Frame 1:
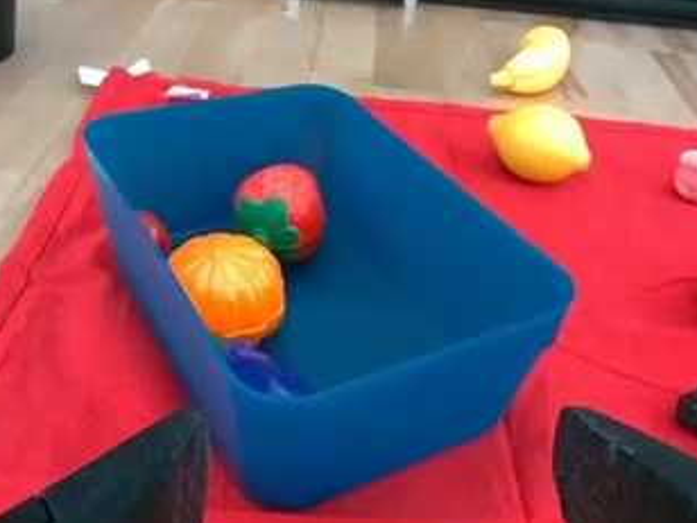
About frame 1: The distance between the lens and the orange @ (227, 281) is 10.9 inches.
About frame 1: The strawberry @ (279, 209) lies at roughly 12.7 inches from the camera.
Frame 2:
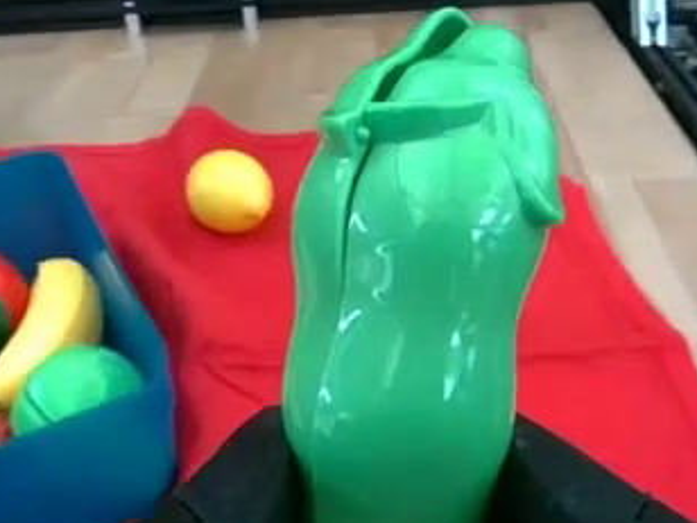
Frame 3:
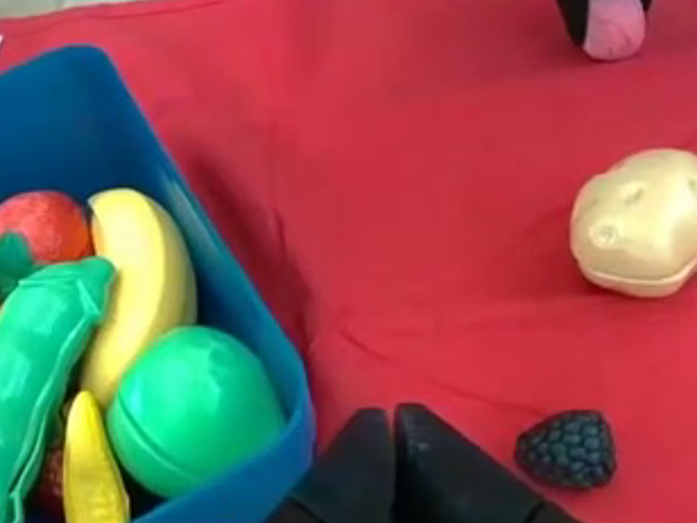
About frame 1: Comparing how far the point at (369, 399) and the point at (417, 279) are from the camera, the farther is the point at (417, 279).
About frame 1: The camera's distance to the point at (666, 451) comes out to 3.5 inches.
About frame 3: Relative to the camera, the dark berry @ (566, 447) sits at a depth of 8.2 inches.
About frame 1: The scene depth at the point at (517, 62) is 21.3 inches.
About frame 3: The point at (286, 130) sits 12.8 inches from the camera.
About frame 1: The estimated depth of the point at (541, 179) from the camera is 16.8 inches.
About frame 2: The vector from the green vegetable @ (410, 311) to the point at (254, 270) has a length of 11.6 inches.
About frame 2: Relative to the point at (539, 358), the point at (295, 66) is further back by 10.8 inches.
